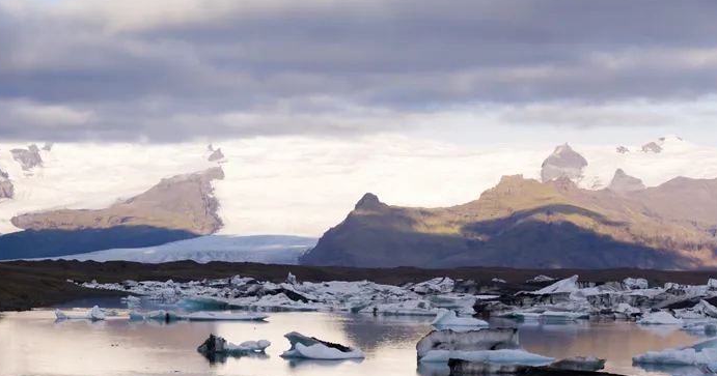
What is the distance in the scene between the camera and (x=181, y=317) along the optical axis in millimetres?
59172

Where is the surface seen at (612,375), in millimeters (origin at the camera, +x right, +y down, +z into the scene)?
(6337, 4698, 30798)

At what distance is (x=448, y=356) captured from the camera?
3518 cm

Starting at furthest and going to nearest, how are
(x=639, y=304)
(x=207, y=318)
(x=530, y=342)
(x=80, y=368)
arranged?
1. (x=639, y=304)
2. (x=207, y=318)
3. (x=530, y=342)
4. (x=80, y=368)

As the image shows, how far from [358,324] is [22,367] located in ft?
92.2

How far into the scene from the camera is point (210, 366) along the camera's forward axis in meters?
33.9

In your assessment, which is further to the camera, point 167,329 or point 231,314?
point 231,314

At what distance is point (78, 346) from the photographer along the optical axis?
39278mm

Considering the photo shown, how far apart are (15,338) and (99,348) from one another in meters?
5.68

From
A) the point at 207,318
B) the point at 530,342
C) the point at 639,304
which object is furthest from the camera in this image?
the point at 639,304

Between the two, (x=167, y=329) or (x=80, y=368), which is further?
(x=167, y=329)

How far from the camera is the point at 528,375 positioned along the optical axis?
1241 inches

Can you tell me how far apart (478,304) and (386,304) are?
32.6 feet

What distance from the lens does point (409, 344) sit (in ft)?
146

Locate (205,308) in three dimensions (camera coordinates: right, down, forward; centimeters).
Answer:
(-965, 762, 7615)

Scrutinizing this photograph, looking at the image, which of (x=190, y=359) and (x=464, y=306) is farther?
(x=464, y=306)

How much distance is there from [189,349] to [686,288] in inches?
1925

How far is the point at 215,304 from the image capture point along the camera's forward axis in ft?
255

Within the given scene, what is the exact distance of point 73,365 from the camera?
32.7 m

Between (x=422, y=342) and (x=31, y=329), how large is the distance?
18.6 m

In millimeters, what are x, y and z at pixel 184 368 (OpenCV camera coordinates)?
(-4774, 4950, 32943)

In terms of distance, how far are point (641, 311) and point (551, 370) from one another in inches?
1668

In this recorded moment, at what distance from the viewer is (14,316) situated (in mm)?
58880
